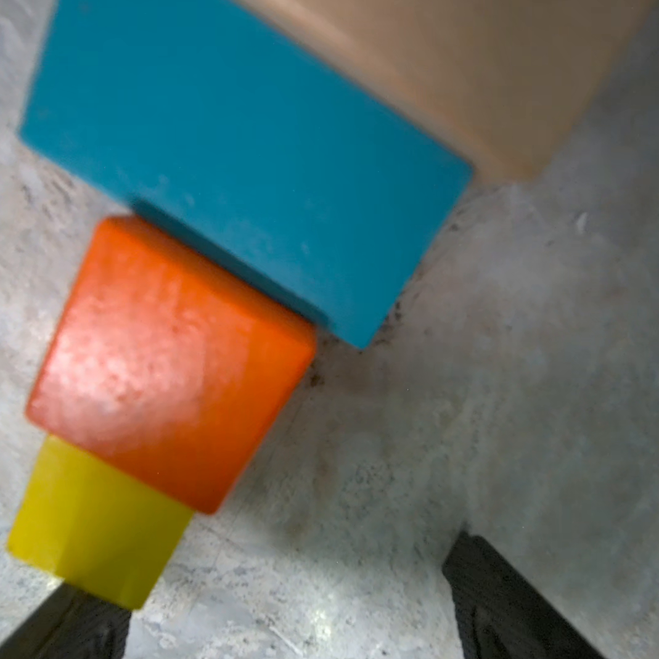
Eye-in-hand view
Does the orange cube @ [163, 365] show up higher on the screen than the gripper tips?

Yes.

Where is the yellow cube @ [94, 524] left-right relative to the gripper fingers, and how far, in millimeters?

Left 34 millimeters.

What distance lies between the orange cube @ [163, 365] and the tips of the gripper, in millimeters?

About 65 millimeters.

